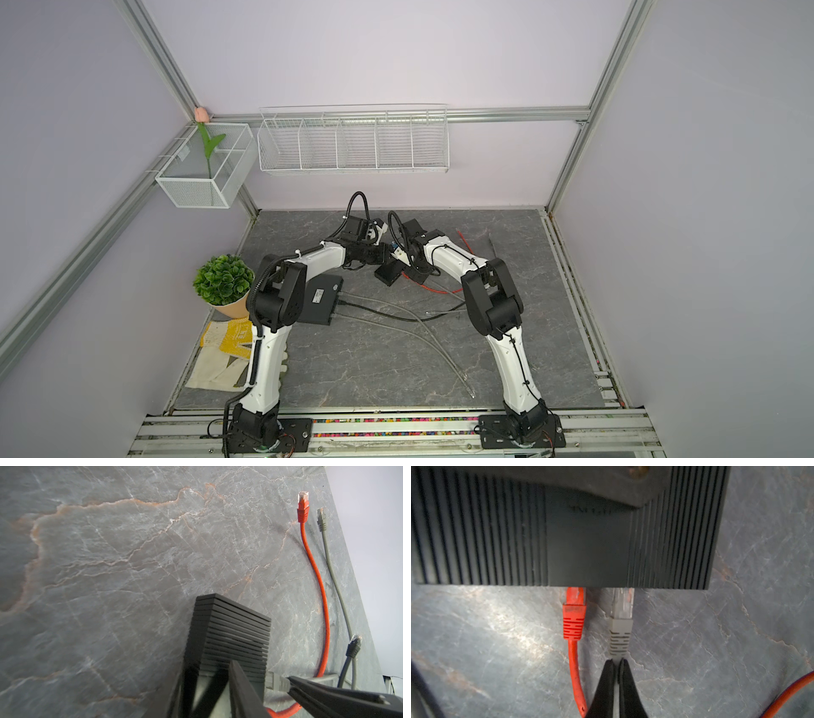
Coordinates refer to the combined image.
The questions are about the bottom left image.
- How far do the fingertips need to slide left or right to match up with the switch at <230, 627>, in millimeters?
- right by 20 millimetres
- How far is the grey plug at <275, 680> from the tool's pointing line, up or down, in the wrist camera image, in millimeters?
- down by 38 millimetres
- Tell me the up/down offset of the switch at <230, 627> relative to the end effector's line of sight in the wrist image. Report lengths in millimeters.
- up by 21 millimetres
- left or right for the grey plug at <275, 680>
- right
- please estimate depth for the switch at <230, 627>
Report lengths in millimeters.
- 100 millimetres
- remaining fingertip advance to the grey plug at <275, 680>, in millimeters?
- 18 millimetres
